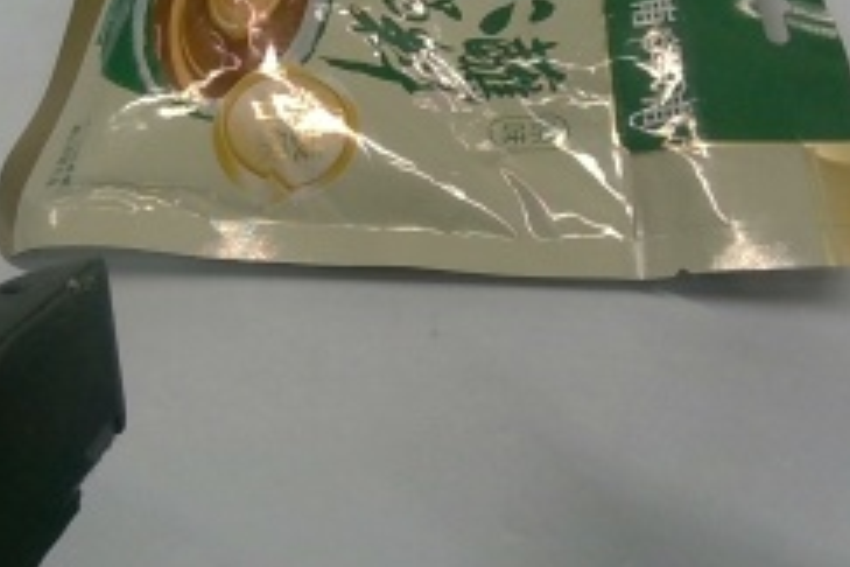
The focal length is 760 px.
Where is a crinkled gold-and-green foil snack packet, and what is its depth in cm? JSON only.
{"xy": [438, 64], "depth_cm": 17.2}
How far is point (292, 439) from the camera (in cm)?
13.9
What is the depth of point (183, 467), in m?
0.137
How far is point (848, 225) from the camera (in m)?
0.142
